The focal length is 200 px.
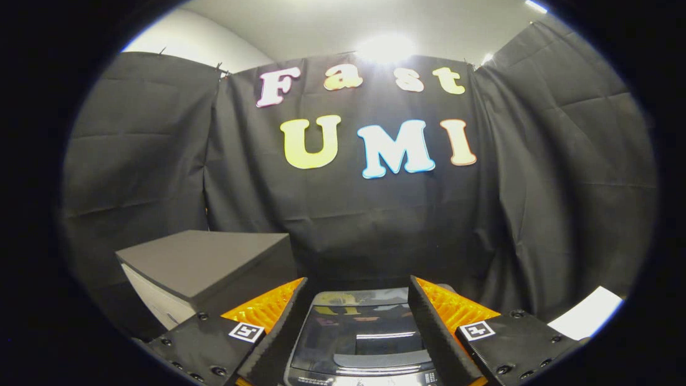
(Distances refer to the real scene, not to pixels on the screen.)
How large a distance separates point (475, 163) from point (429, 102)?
47.0 centimetres

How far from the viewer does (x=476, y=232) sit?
92.2 cm

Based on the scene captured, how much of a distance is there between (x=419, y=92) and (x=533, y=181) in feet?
2.74

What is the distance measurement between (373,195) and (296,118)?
643 millimetres

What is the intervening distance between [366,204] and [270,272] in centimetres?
69.5

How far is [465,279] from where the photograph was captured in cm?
93.3

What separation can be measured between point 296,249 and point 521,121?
1.43 meters

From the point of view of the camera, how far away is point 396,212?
3.083ft

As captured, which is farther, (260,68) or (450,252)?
(260,68)

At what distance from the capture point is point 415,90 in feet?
3.29

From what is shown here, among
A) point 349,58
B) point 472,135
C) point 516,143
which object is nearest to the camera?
point 516,143

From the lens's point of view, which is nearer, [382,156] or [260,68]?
[382,156]

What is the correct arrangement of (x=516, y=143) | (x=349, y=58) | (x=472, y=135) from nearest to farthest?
1. (x=516, y=143)
2. (x=472, y=135)
3. (x=349, y=58)

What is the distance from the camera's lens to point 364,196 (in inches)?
38.38

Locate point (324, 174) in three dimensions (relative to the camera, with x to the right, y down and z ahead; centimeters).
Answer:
(-9.2, -10.4, 102.1)

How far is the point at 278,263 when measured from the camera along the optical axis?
0.36 meters

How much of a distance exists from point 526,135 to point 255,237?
122.1cm

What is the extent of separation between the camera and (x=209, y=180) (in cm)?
96.2

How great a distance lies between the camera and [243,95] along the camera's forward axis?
102.9 centimetres

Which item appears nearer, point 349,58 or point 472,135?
point 472,135

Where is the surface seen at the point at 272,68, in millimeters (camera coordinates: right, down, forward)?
(-501, -966, 1074)

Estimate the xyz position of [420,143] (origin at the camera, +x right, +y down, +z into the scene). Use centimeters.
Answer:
(38.1, -28.8, 94.6)

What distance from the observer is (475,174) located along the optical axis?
92.5 cm
